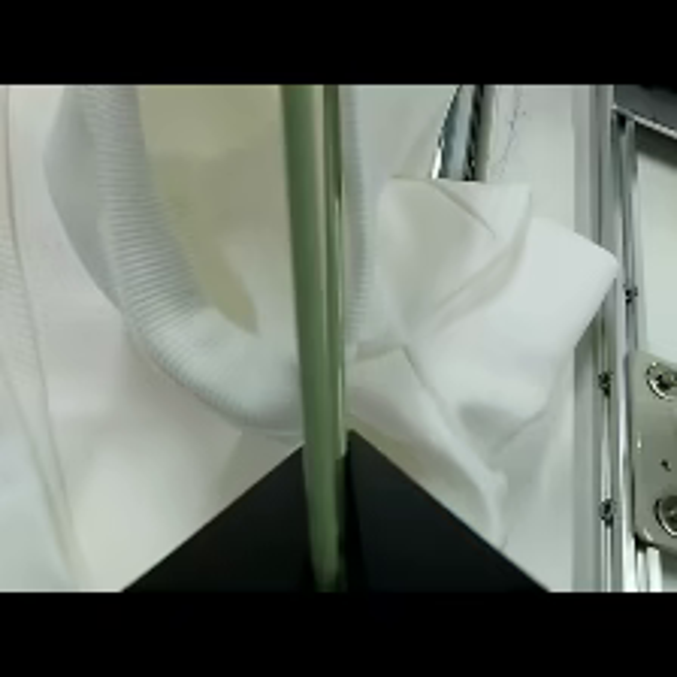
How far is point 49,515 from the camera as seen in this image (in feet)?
0.80

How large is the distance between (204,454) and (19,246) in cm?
11.2

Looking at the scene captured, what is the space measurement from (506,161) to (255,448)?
0.788 feet

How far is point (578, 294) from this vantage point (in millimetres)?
343

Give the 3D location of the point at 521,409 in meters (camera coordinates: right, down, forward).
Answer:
(0.088, 0.026, 0.311)

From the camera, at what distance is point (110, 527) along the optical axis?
0.25 meters

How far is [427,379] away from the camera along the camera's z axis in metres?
0.29

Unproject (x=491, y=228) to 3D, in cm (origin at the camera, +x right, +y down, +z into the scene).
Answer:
(8.1, -5.6, 33.5)

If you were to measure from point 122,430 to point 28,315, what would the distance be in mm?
58

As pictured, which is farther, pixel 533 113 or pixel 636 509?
pixel 533 113

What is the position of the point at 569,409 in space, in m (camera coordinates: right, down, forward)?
(0.122, 0.029, 0.348)

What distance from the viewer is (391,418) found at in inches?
11.13

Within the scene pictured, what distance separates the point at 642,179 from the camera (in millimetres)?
446

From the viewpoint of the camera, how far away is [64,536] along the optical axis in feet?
0.81

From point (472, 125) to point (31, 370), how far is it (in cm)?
28.7

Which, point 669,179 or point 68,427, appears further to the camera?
point 669,179

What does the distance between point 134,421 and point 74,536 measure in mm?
47

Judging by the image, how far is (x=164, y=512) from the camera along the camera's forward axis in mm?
262

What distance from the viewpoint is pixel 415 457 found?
0.28 m

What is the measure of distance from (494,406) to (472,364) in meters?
0.02
